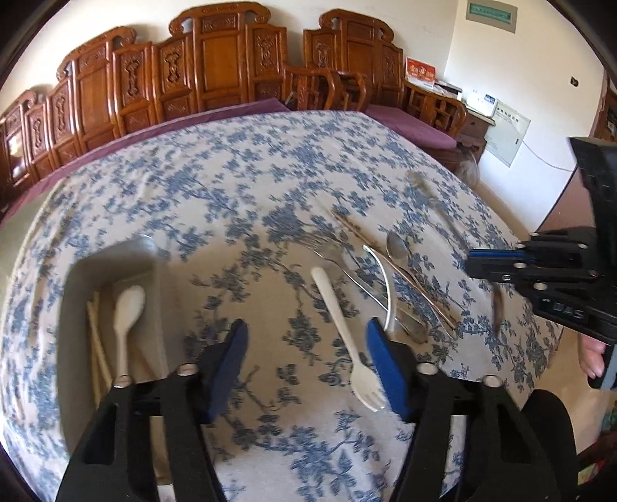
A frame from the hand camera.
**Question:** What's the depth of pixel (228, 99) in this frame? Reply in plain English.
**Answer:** From where the picture was taken, pixel (228, 99) is about 0.956 m away.

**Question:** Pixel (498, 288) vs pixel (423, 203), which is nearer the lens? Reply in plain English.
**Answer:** Between pixel (498, 288) and pixel (423, 203), the lens is nearest to pixel (498, 288).

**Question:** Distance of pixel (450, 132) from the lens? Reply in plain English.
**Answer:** The depth of pixel (450, 132) is 1.038 m.

